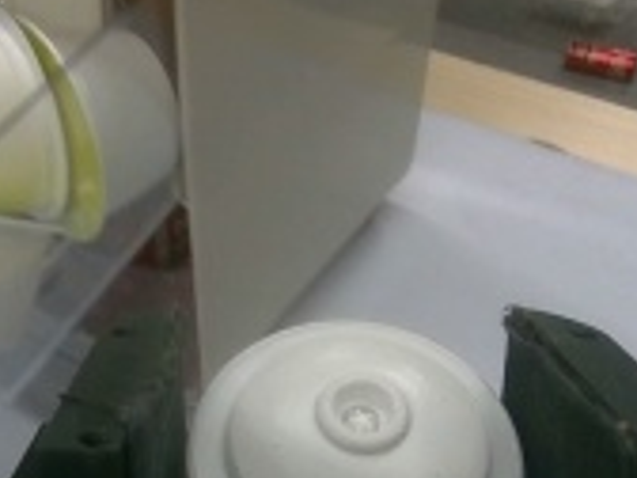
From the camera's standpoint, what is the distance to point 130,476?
2.81 inches

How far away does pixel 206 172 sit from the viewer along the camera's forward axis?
0.703ft

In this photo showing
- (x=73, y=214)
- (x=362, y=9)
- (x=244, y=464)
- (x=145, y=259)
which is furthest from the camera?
(x=362, y=9)

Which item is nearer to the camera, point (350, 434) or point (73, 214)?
point (350, 434)

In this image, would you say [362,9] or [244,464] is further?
[362,9]

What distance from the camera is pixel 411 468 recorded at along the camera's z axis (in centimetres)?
8.7

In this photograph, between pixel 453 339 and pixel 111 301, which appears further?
pixel 453 339

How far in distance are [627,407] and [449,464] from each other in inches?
0.76

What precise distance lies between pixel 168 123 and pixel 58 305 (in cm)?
5.1

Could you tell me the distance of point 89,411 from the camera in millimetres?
77

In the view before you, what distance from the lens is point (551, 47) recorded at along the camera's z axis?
1.94m

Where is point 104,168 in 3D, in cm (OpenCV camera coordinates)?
(-4.8, -1.6, 18.5)

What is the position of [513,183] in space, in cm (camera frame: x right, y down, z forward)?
(9.2, -2.5, 40.1)

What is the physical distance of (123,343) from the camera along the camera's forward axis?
3.65 inches

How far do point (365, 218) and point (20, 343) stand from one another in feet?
0.61

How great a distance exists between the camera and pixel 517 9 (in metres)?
2.08

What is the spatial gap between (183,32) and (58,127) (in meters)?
0.04

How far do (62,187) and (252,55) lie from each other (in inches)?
2.49

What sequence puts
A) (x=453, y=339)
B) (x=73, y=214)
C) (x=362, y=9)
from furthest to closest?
(x=453, y=339) > (x=362, y=9) > (x=73, y=214)

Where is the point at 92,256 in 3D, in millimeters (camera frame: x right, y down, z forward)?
(-53, 4, 192)

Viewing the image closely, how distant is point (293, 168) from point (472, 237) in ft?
0.43

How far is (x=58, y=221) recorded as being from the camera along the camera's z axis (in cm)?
18.1

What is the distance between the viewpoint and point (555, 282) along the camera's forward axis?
13.79 inches
